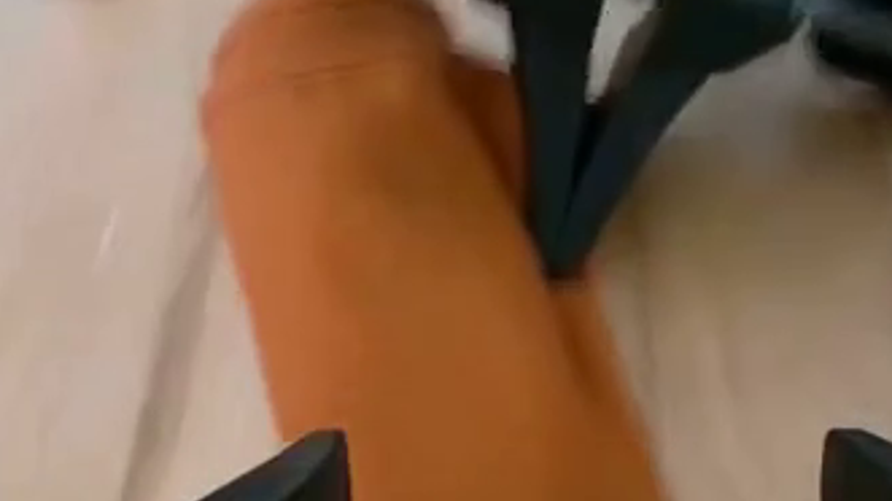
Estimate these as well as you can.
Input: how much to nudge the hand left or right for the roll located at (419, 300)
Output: 3.0 centimetres to the left.
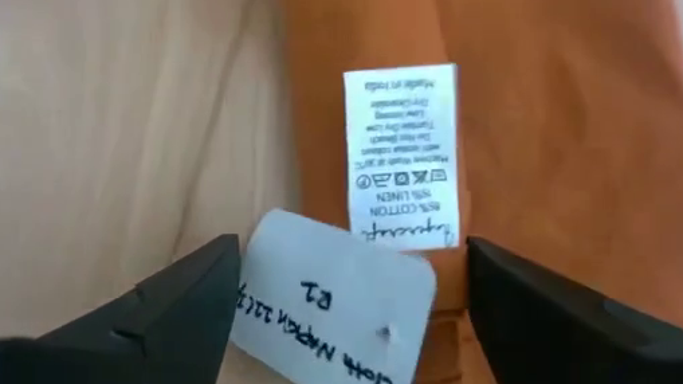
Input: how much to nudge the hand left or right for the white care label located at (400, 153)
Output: 1.0 centimetres to the right.
